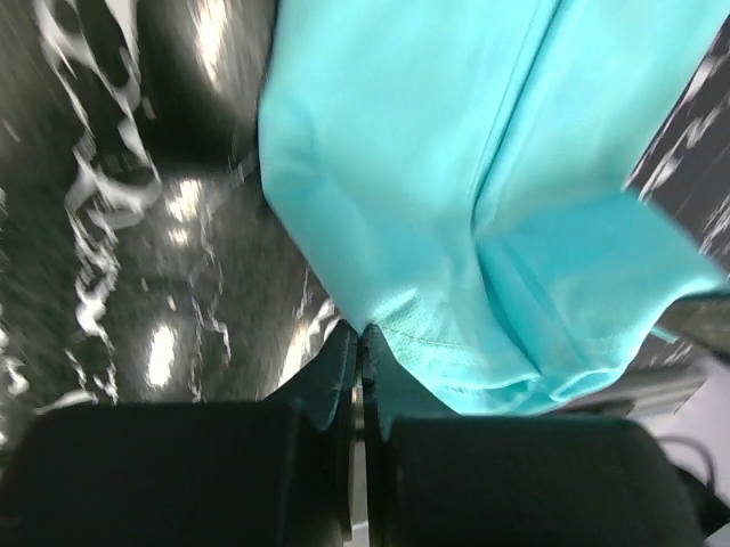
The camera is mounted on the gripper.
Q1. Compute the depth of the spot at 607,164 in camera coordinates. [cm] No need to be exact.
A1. About 26 cm

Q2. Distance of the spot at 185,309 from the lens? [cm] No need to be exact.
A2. About 20 cm

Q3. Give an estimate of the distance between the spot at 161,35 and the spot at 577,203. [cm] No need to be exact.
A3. About 22 cm

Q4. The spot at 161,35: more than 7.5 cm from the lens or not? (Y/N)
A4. Y

